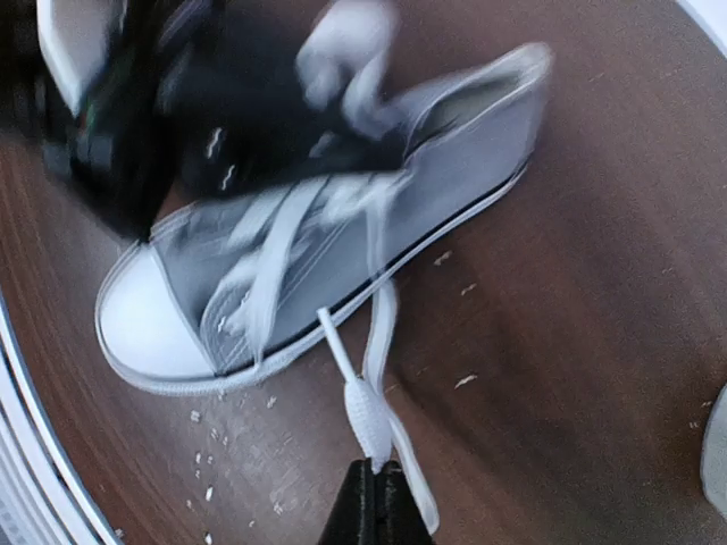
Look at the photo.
The range from the camera to the spot at (53,254) is 0.185m.
Looking through the camera, the spot at (68,457) is about 0.171m away.
The z-distance from the camera to the spot at (377,359) is 0.185m.
In this image, the depth of the spot at (448,237) is roughly 0.194m.
The spot at (676,315) lies at roughly 0.194m from the camera.
Between the spot at (387,366) and the spot at (319,172), the greater distance from the camera belongs to the spot at (387,366).
The straight-line distance between the spot at (53,254) and the spot at (387,366) is 0.214m.
